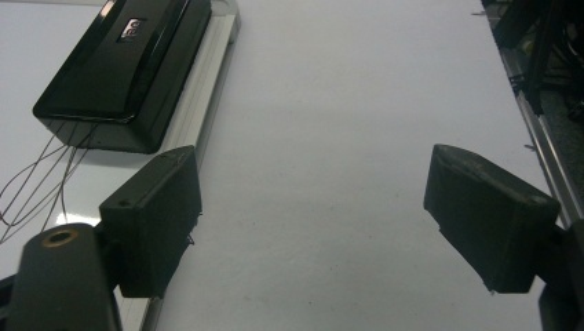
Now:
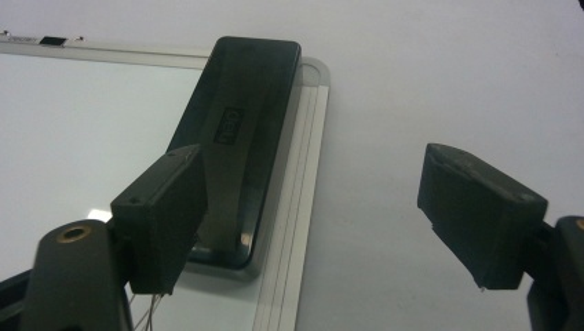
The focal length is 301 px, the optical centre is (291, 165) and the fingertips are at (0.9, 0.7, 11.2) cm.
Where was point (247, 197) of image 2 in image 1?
[138, 76]
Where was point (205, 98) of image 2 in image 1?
[114, 9]
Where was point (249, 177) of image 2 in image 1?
[142, 64]
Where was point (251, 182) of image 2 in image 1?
[143, 67]
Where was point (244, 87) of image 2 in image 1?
[148, 4]
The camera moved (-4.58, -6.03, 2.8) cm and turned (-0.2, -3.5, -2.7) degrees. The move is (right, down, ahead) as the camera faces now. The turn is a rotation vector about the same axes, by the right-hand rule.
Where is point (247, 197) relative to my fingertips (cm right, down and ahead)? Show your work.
Match in image 1: (138, 76)
Lens distortion: small
With the camera's turn undone = (138, 76) rotated by (0.2, 3.5, 2.7) degrees = (165, 71)
Disparity in y = 71 - 197 = -126 px
Pixels from centre = 71 - 165 = -94 px
Depth = (focal length × move down - pixels from centre × move ahead) / disparity = (301 × (-6.03) - (-94) × 2.8) / (-126) = (-1815.03 - (-263.2)) / (-126) = -1551.83 / (-126) = 12.3 cm
Right of the camera = (x - centre x) × depth / focal length = (247 - 291) × 12.3 / 301 = -1.8 cm
Down from the camera = (y - centre y) × depth / focal length = (197 - 165) × 12.3 / 301 = 1.3 cm
From the fingertips = (right, down, depth) - fingertips = (-1.8, 1.3, 12.3) - (0.9, 0.7, 11.2) = (-2.7, 0.6, 1.1) cm
Between the fingers? maybe
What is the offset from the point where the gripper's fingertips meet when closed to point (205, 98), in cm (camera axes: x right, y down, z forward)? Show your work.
Match in image 1: (114, 9)
Lens distortion: small
With the camera's turn undone = (114, 9) rotated by (0.2, 3.5, 2.7) degrees = (145, 5)
Disparity in y = 5 - 98 = -93 px
Pixels from centre = 5 - 165 = -160 px
Depth = (focal length × move down - pixels from centre × move ahead) / disparity = (301 × (-6.03) - (-160) × 2.8) / (-93) = (-1815.03 - (-448)) / (-93) = -1367.03 / (-93) = 14.7 cm
Right of the camera = (x - centre x) × depth / focal length = (205 - 291) × 14.7 / 301 = -4.2 cm
Down from the camera = (y - centre y) × depth / focal length = (98 - 165) × 14.7 / 301 = -3.3 cm
From the fingertips = (right, down, depth) - fingertips = (-4.2, -3.3, 14.7) - (0.9, 0.7, 11.2) = (-5.1, -4.0, 3.5) cm
Between the fingers? no
